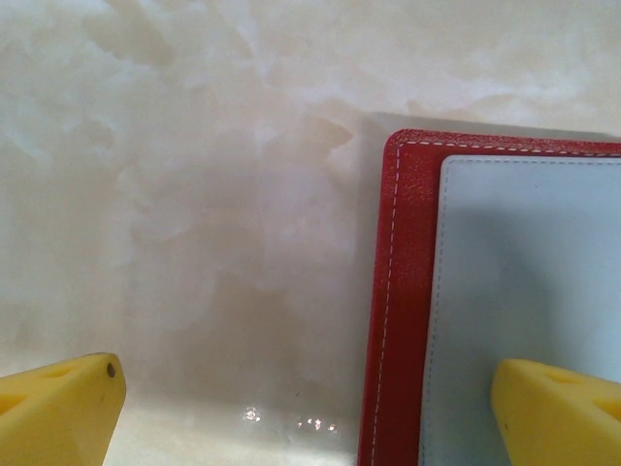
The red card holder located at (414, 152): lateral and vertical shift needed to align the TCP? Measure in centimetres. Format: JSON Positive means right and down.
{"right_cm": 2.6, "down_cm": -4.9}
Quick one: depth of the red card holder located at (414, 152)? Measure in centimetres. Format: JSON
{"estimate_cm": 9.3}
